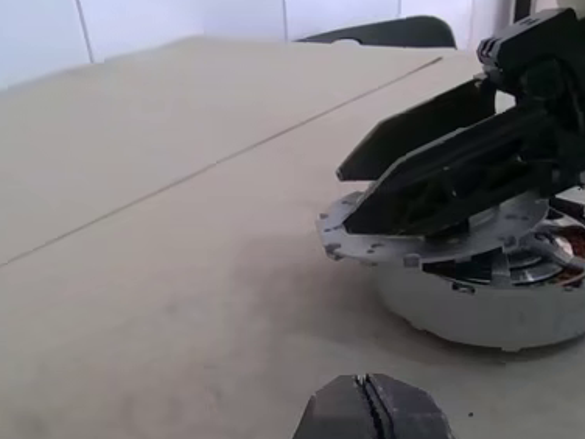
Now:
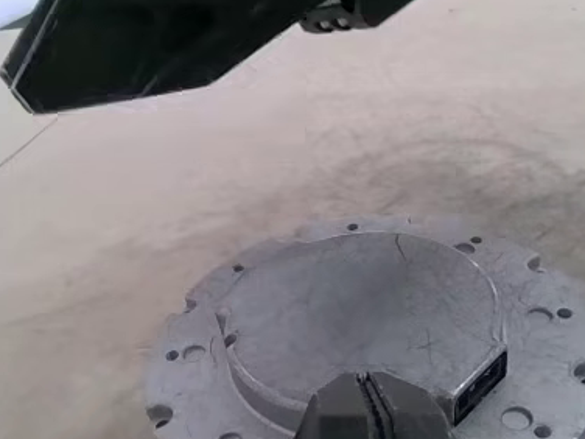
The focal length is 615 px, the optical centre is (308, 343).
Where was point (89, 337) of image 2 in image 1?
hidden
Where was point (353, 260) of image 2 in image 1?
hidden
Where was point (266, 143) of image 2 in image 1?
hidden
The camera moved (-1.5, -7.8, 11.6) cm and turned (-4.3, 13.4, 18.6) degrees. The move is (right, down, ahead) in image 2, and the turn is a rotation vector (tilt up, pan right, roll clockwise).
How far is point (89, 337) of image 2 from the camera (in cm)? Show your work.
Match in image 1: hidden, so can't triangulate
Depth: about 19.3 cm
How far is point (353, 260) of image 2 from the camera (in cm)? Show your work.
Match in image 1: hidden, so can't triangulate
Depth: about 14.2 cm
